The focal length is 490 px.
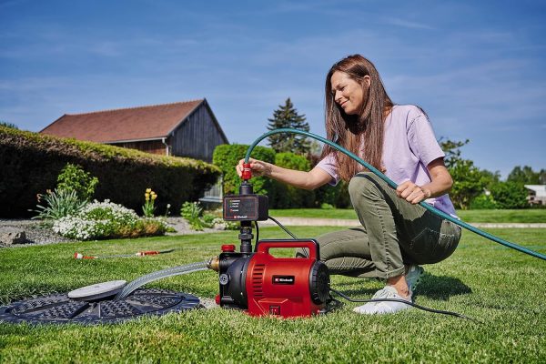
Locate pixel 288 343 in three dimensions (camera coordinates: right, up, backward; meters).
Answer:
(0.06, -0.67, -2.04)

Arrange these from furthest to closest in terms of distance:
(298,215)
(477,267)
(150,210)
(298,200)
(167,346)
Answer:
(298,200), (298,215), (150,210), (477,267), (167,346)

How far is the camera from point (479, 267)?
4.85 metres

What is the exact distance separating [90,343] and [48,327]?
0.42 m

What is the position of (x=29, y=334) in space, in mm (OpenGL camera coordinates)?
(-1106, -692, -2244)

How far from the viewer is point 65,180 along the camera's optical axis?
1003cm

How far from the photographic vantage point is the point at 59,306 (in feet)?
9.27

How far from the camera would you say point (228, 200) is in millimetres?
2654

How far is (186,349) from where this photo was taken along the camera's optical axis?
1.97 m

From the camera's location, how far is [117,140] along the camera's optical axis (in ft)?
84.9

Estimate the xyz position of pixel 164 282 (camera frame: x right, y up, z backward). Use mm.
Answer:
(-840, -776, -3814)

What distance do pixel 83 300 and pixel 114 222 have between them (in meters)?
6.06

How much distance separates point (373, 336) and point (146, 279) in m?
1.38

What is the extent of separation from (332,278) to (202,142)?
25068mm

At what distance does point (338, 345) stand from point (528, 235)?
29.5 ft

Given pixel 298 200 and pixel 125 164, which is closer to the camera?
pixel 125 164

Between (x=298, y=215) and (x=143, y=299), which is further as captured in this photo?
(x=298, y=215)

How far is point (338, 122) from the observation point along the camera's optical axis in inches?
122

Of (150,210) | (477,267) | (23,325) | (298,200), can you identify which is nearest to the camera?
(23,325)

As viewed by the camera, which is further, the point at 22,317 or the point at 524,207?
the point at 524,207

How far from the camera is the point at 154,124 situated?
26.5m

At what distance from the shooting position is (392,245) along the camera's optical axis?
2.77m

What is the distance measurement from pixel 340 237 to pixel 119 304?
141cm
